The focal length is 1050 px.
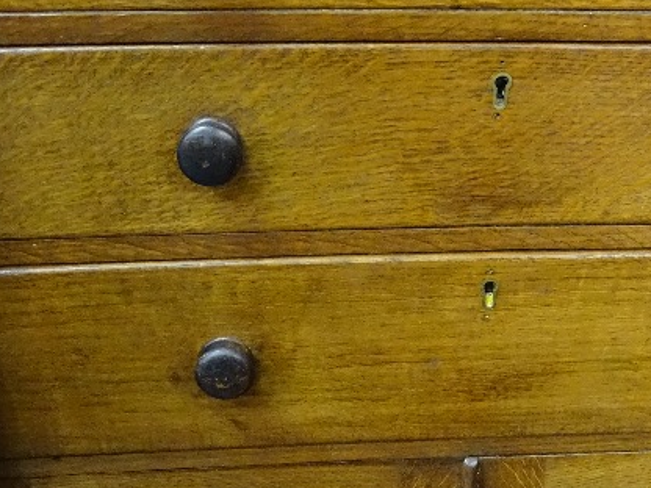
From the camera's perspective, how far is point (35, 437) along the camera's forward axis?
32.9 inches

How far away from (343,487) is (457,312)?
19 cm

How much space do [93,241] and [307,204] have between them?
0.51ft

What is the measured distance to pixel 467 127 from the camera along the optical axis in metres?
0.74

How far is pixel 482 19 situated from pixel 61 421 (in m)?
0.44

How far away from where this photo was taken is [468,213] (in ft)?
2.51

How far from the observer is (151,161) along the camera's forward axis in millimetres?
739

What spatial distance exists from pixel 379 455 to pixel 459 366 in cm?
11

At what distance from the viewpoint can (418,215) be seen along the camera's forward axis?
0.76 m

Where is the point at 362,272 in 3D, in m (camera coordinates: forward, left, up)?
(0.78, -0.03, -0.02)

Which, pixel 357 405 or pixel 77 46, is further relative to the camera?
pixel 357 405

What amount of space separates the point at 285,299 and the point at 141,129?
0.16m

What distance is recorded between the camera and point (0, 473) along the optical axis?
33.5 inches

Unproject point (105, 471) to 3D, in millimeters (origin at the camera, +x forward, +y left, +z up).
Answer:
(851, 174, -182)

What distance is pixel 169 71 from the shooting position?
0.71 meters

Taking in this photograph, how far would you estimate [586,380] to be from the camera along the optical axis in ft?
2.72

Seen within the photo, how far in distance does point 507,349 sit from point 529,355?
19mm

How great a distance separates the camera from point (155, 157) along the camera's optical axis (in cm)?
74

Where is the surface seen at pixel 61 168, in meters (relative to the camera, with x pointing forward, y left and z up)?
(0.74, 0.18, 0.05)

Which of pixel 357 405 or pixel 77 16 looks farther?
pixel 357 405
